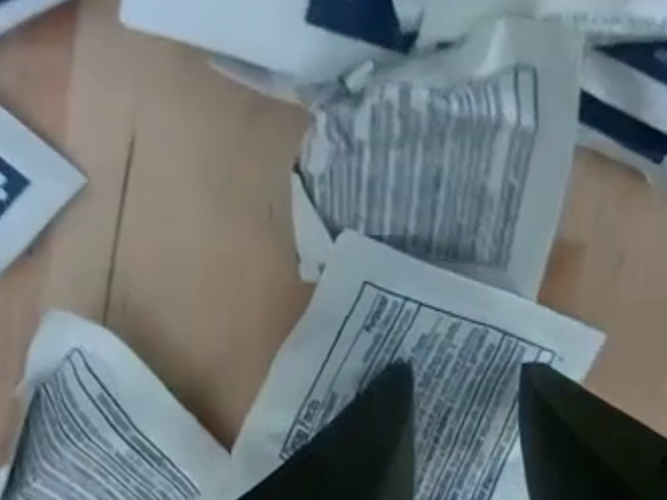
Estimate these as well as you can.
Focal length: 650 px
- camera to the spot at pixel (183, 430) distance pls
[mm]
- Roughly 114 millimetres.
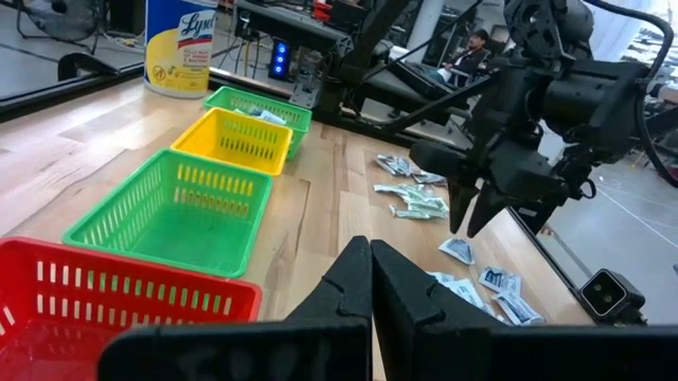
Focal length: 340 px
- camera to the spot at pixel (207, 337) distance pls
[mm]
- Roughly 35 millimetres.
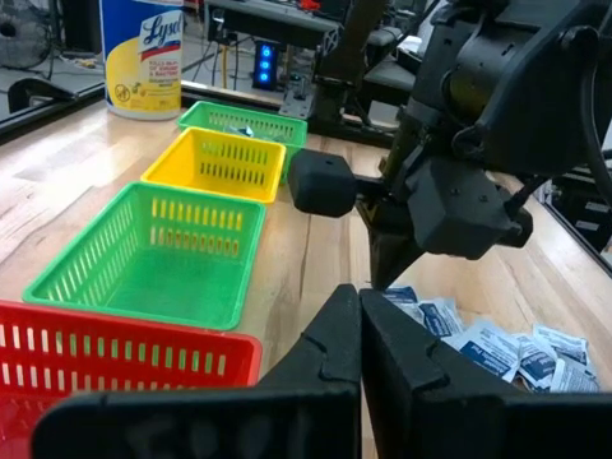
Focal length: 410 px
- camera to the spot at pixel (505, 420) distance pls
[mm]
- Roughly 37 millimetres.
